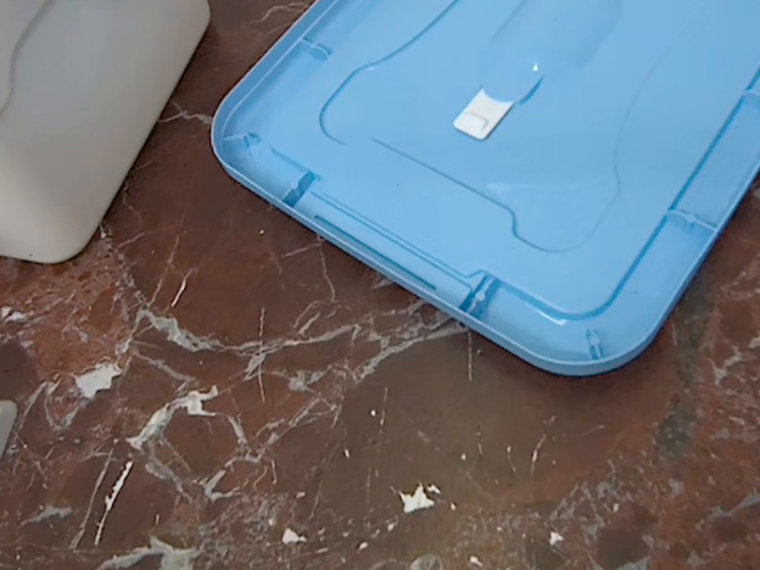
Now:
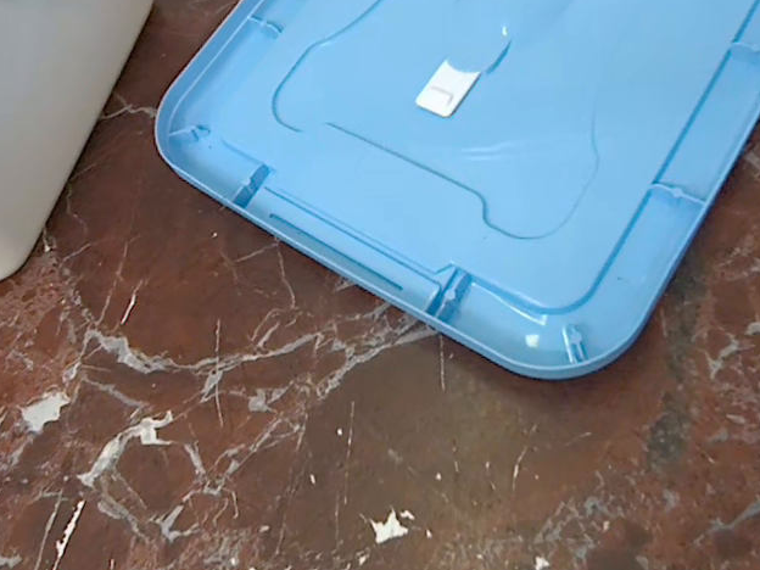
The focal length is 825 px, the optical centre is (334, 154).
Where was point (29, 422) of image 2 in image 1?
[82, 389]
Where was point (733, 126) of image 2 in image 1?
[744, 164]
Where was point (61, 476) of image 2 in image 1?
[111, 439]
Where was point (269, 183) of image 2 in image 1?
[315, 188]
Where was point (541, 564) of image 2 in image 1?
[555, 538]
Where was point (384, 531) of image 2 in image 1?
[411, 502]
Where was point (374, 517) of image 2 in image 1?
[403, 489]
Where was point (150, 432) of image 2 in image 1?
[196, 404]
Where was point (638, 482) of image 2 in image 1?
[646, 471]
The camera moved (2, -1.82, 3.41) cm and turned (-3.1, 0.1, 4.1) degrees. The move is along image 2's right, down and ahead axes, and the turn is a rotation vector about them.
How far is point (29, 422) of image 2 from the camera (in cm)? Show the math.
In image 1: (82, 389)
Lens distortion: small, but non-square pixels can throw off triangulation
Depth ≈ 35.0 cm
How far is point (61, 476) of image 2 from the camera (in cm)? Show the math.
In image 1: (111, 439)
Lens distortion: small, but non-square pixels can throw off triangulation
Depth ≈ 33.3 cm
